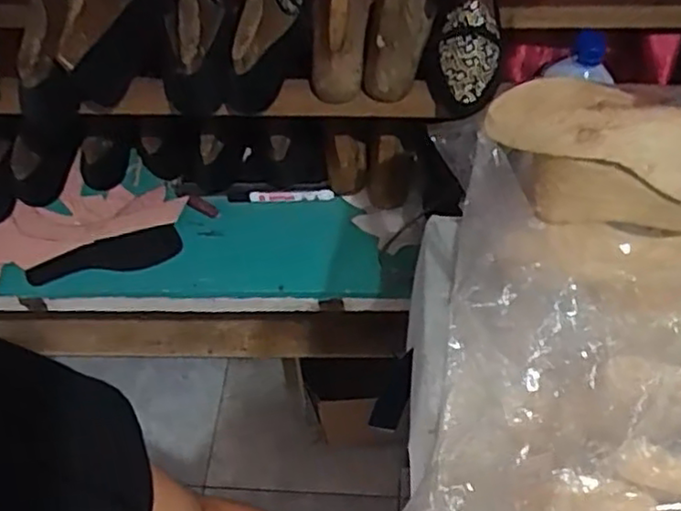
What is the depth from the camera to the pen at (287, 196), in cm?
96.5
